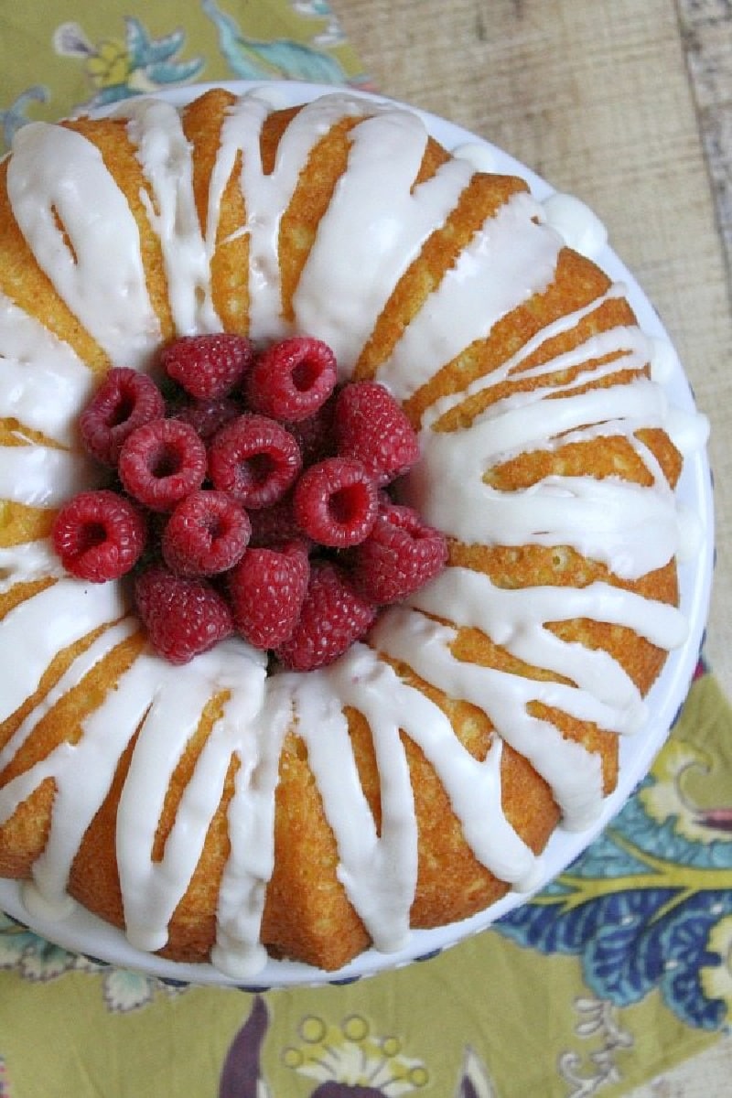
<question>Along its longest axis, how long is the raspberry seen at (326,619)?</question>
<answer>Along its longest axis, the raspberry seen at (326,619) measures 2.6 cm.</answer>
